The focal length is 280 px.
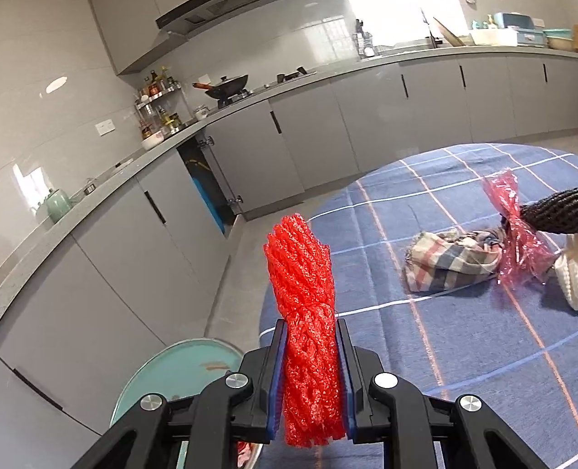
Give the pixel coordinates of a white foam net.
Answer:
(575, 274)

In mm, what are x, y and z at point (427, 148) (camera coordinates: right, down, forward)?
(916, -598, 1664)

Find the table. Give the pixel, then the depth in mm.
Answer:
[494, 363], 148 mm

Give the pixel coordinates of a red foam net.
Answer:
[306,305]

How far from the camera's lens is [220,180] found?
184.7cm

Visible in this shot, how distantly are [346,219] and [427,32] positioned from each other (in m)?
2.264

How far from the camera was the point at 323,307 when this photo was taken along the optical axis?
0.121 metres

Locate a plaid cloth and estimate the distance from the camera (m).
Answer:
(449, 258), 0.220 m

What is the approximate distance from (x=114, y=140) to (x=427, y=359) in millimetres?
2024

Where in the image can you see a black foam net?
(560, 210)

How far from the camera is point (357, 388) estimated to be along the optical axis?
7.2 cm

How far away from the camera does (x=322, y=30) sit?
1745 millimetres

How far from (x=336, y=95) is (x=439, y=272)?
1.573 metres

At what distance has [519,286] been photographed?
0.190 meters

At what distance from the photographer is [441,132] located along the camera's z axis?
1588 mm

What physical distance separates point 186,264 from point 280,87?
3.714 ft

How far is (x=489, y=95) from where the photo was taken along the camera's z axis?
139.0 cm

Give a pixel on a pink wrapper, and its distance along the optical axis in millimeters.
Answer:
(514,229), 189 millimeters

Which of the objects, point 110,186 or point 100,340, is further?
point 110,186

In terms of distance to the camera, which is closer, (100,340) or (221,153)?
(100,340)

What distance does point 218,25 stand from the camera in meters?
1.724

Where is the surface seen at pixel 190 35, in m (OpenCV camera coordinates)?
(-0.813, -1.610, 1.742)
